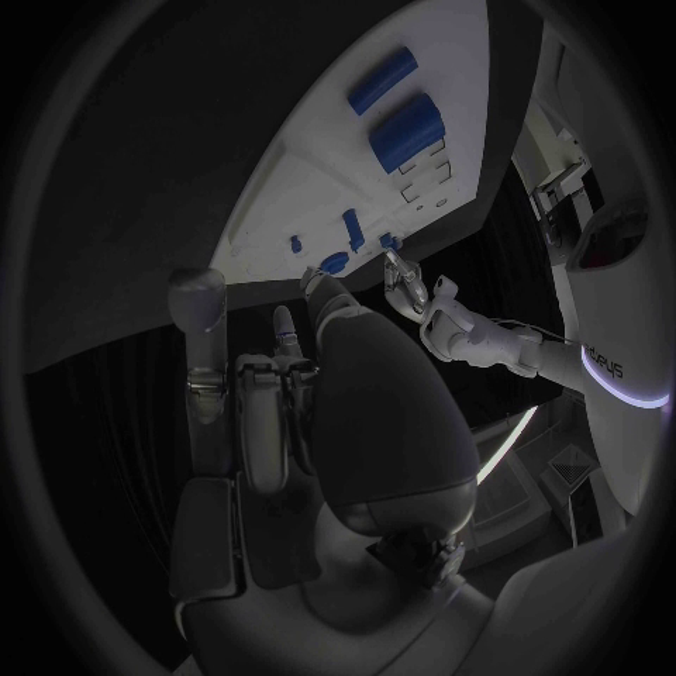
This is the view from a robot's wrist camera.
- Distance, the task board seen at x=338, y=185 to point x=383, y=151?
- Around 5.7 centimeters
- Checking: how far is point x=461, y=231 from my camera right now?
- Around 51.5 centimeters
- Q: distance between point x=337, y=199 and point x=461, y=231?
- Around 56.0 centimeters
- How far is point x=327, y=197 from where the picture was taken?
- Around 18.3 centimeters
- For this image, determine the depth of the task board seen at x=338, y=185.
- Around 17.0 centimeters
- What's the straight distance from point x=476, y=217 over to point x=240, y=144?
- Around 61.5 centimeters
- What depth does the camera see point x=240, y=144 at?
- Around 11.2 centimeters
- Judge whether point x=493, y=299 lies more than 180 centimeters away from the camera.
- No
